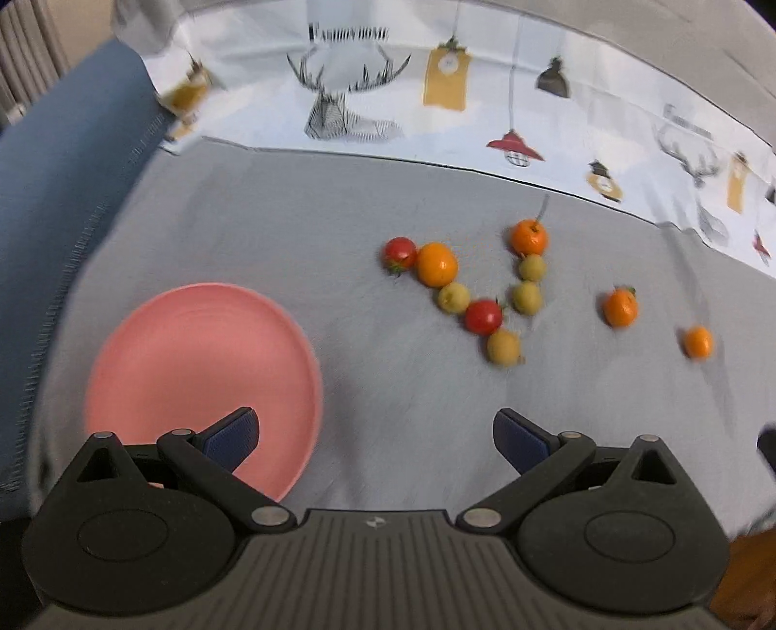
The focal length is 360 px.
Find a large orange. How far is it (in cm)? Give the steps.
Position in the image: (437, 265)
Edge pixels: (437, 243), (437, 287)
Size in pixels = 287 - 243 = 44 px
True size ≈ 3.9 cm
Distance from the camera = focal length × true size / size in pixels = 360 × 3.9 / 44 = 31.9 cm
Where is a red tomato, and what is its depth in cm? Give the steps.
Position in the image: (483, 318)
Edge pixels: (483, 299), (483, 335)
Size in pixels = 335 - 299 = 36 px
True size ≈ 3.0 cm
Distance from the camera = focal length × true size / size in pixels = 360 × 3.0 / 36 = 30.0 cm
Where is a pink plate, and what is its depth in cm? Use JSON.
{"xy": [198, 353], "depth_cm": 26.5}
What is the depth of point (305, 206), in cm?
35.0
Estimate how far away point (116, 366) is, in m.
0.242
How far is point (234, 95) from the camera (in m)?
0.427
